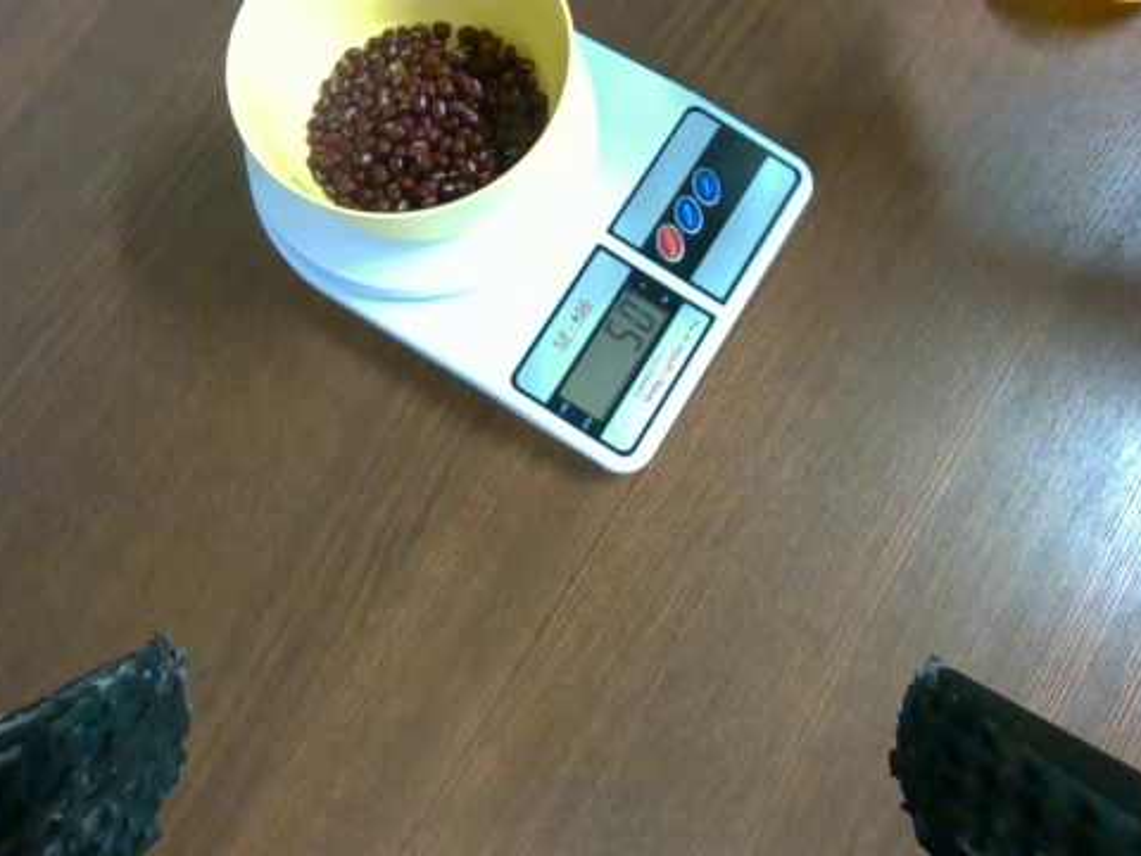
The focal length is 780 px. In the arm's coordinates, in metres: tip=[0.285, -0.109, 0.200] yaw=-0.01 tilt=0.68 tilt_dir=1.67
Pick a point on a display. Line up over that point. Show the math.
Display: at (604, 369)
Spot straight below the gripper: (595, 633)
Offset right in the image ≈ 0.004 m
Offset up in the image ≈ 0.100 m
Image right, in the arm's axes = (cos(yaw), sin(yaw)) = (cos(-0.01), sin(-0.01)) = (1.000, -0.010)
Image up, in the arm's axes = (-sin(yaw), cos(yaw)) = (0.010, 1.000)
Move = offset right × image right + offset up × image up = 0.004 × (1.000, -0.010) + 0.100 × (0.010, 1.000) = (0.005, 0.100) m
Goal = tip + move = (0.285, -0.109) + (0.005, 0.100) = (0.290, -0.009) m
Distance to move = √(0.005² + 0.100²) = 0.100 m
Lined up before the move (within 0.02 m)? 0.100 ≥ 0.02, so no
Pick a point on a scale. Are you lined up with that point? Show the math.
Scale: at (571, 305)
Spot straight below the gripper: (595, 633)
Offset right in the image ≈ -0.009 m
Offset up in the image ≈ 0.126 m
Image right, in the arm's axes = (cos(yaw), sin(yaw)) = (cos(-0.01), sin(-0.01)) = (1.000, -0.010)
Image up, in the arm's axes = (-sin(yaw), cos(yaw)) = (0.010, 1.000)
Move = offset right × image right + offset up × image up = -0.009 × (1.000, -0.010) + 0.126 × (0.010, 1.000) = (-0.008, 0.126) m
Goal = tip + move = (0.285, -0.109) + (-0.008, 0.126) = (0.277, 0.017) m
Distance to move = √((-0.008)² + 0.126²) = 0.126 m
Lined up (within 0.02 m)? 0.126 ≥ 0.02, so no
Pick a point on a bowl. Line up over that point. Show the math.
Bowl: at (293, 34)
Spot straight below the gripper: (595, 633)
Offset right in the image ≈ -0.110 m
Offset up in the image ≈ 0.215 m
Image right, in the arm's axes = (cos(yaw), sin(yaw)) = (cos(-0.01), sin(-0.01)) = (1.000, -0.010)
Image up, in the arm's axes = (-sin(yaw), cos(yaw)) = (0.010, 1.000)
Move = offset right × image right + offset up × image up = -0.110 × (1.000, -0.010) + 0.215 × (0.010, 1.000) = (-0.108, 0.216) m
Goal = tip + move = (0.285, -0.109) + (-0.108, 0.216) = (0.177, 0.107) m
Distance to move = √((-0.108)² + 0.216²) = 0.241 m
Lined up before the move (within 0.02 m)? 0.241 ≥ 0.02, so no
